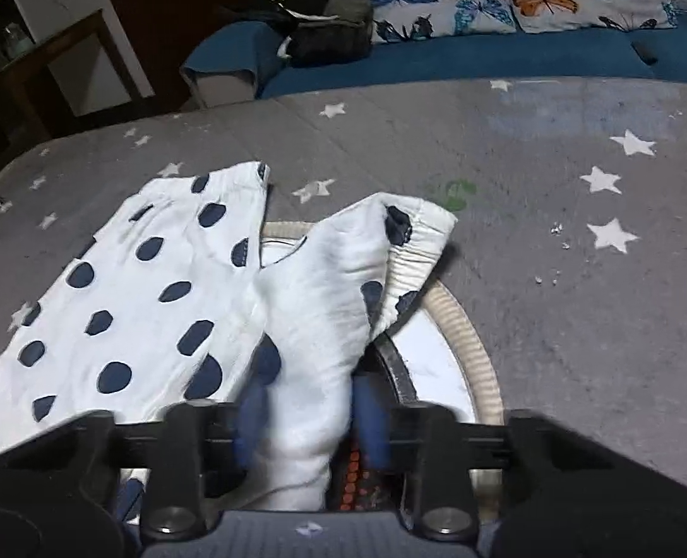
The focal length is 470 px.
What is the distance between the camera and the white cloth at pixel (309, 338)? ~15.5 centimetres
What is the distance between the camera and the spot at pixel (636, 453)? ~13.4 centimetres
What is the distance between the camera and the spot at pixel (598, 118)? ~27.7 centimetres
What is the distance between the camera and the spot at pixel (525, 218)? ~23.0 centimetres
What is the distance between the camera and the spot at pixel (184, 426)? ~8.3 centimetres
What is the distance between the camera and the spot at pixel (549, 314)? ~18.6 centimetres
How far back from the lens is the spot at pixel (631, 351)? ~16.2 centimetres
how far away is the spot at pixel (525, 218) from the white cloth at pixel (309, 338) ~13.9 centimetres
